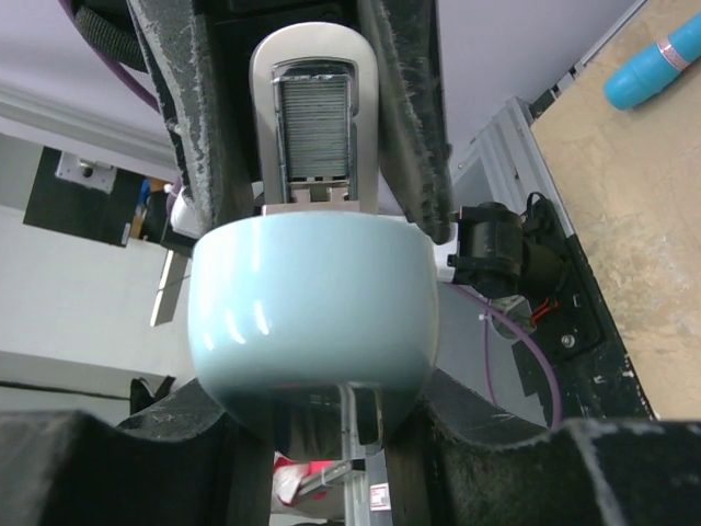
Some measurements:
**What distance is the point at (337, 202) from the camera at?**
10.9 cm

**I'd like to know how much farther the point at (521, 127) is than the bench @ (694, 219) from where the camera is.**
24.1 cm

**What distance separates the stapler @ (313, 307) from the camera?**
6.6 cm

**depth from camera for the staples @ (313, 129)**
10.5 cm

**Let me know the depth of the point at (461, 239).**
49.3 cm

